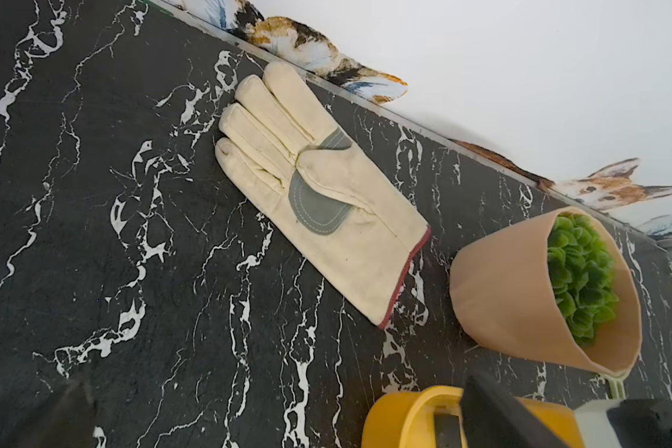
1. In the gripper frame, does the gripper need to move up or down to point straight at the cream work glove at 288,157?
It's down in the gripper's frame.
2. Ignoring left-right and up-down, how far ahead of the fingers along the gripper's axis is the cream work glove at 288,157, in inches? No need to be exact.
The cream work glove at 288,157 is 11 inches ahead.
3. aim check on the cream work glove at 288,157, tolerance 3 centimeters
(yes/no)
No.
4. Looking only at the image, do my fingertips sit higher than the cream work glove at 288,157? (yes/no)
No.
